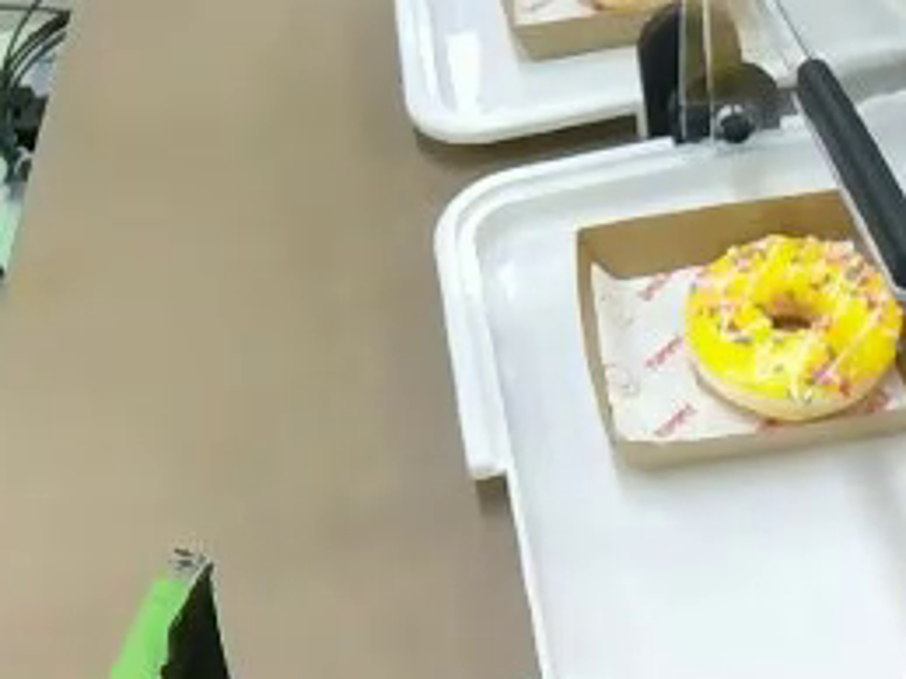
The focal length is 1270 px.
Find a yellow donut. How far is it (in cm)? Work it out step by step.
Position in the image: (795, 320)
Edge pixels: (687, 327), (900, 327)
Size in the image = 900 - 687 = 213 px
Actual size: about 9.1 cm
Distance = focal length * actual size / size in the image = 1270 * 9.1 / 213 = 54.3 cm
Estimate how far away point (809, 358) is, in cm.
51.3
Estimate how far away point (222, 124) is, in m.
0.755
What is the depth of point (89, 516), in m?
0.556
